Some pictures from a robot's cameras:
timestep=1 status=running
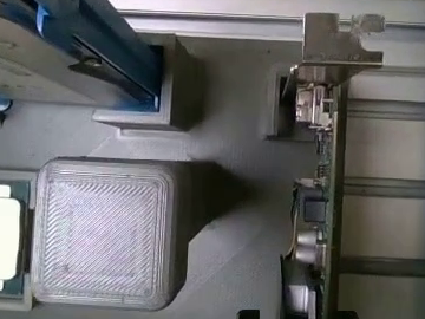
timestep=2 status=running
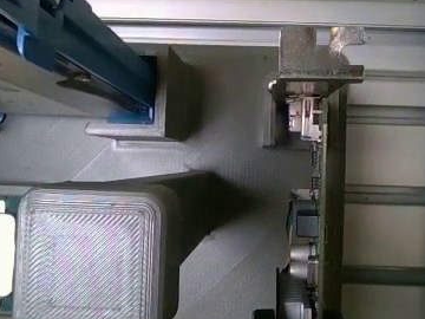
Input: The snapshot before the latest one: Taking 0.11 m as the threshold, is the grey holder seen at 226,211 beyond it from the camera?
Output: yes
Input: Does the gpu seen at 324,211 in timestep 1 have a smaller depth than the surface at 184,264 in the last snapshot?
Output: yes
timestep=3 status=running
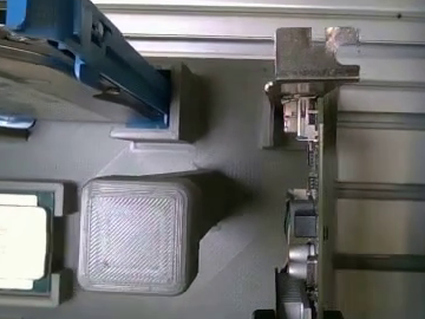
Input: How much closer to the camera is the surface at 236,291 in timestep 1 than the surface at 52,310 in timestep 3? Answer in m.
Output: 0.036 m
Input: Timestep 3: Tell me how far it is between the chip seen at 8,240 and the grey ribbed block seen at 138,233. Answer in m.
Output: 0.164 m
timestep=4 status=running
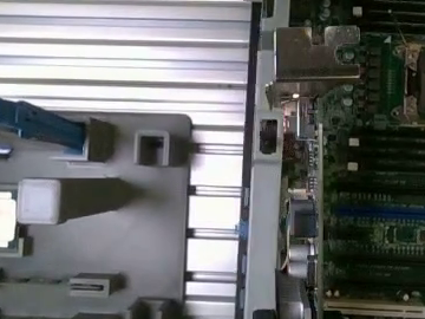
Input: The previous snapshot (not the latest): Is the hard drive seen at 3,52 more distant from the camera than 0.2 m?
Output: no
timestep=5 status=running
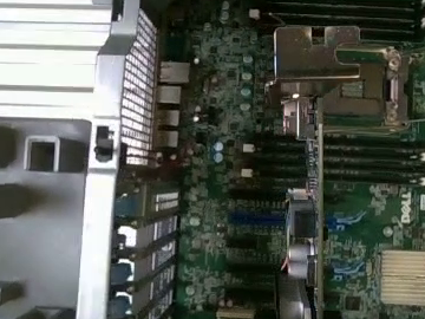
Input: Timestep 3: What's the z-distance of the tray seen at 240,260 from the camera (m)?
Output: 0.253 m
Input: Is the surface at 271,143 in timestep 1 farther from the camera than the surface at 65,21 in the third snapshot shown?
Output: yes
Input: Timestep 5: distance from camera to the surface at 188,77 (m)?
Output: 0.379 m
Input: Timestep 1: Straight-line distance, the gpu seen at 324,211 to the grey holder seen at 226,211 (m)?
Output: 0.082 m
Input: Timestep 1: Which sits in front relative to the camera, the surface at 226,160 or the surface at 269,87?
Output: the surface at 269,87
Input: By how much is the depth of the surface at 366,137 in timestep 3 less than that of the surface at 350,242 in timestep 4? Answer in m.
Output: 0.146 m
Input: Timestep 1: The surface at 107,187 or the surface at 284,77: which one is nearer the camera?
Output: the surface at 107,187
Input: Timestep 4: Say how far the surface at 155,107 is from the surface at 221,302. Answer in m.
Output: 0.192 m
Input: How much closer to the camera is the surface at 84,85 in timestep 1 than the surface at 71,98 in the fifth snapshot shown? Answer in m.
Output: 0.273 m
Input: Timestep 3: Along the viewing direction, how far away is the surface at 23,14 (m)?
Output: 0.098 m
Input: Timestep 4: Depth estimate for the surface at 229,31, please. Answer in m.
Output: 0.443 m
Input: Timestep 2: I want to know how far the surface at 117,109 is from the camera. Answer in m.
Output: 0.189 m
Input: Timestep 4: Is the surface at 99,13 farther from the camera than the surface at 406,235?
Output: yes
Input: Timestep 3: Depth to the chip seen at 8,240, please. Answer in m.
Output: 0.253 m
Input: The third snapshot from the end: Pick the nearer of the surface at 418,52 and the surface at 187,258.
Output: the surface at 187,258
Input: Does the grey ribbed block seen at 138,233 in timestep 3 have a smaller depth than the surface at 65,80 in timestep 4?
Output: yes
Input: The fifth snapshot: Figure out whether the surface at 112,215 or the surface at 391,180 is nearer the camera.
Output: the surface at 112,215
